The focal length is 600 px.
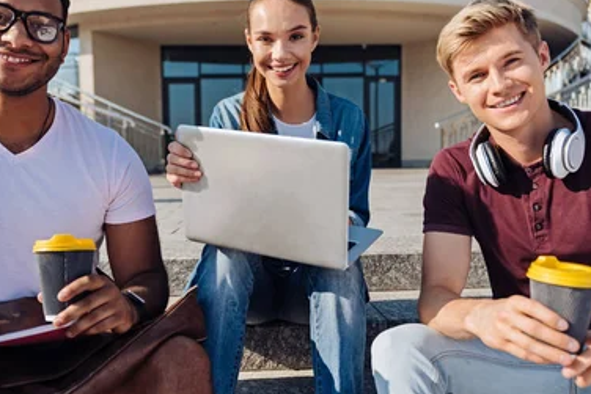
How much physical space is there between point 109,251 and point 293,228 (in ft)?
2.01

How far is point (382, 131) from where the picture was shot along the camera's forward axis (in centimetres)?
1675

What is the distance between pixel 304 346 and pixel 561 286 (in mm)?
1482

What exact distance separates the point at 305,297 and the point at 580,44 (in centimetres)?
1571

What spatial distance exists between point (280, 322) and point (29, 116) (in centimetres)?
129

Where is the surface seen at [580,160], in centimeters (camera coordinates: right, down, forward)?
(84, -11, 182)

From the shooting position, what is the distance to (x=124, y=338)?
1644 mm

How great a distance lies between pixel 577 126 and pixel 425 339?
0.79 meters

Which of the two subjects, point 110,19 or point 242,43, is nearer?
point 110,19

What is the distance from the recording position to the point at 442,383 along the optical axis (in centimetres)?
172

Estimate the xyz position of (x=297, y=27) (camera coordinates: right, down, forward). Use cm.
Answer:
(1, -65, 231)

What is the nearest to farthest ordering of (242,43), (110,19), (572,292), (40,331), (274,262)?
(572,292)
(40,331)
(274,262)
(110,19)
(242,43)

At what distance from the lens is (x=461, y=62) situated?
1885 millimetres

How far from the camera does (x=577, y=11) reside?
15.7 metres

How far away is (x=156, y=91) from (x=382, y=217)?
11985 millimetres

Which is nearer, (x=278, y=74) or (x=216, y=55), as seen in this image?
(x=278, y=74)

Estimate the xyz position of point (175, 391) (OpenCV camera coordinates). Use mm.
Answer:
(-320, 518, 1564)

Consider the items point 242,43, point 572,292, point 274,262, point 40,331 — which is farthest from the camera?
point 242,43

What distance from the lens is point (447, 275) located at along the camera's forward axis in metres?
1.90

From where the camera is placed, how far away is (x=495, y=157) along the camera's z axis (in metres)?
1.87

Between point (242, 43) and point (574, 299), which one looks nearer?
point (574, 299)

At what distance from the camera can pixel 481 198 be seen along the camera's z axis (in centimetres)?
195

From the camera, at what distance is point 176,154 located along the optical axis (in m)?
1.88
